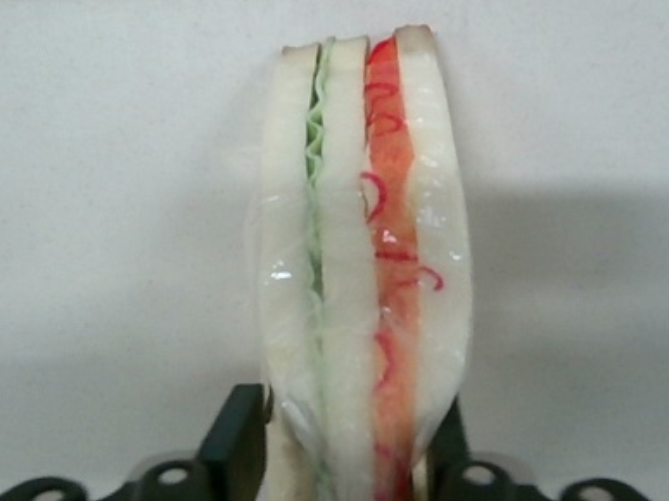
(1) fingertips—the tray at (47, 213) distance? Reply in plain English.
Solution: approx 12.3 cm
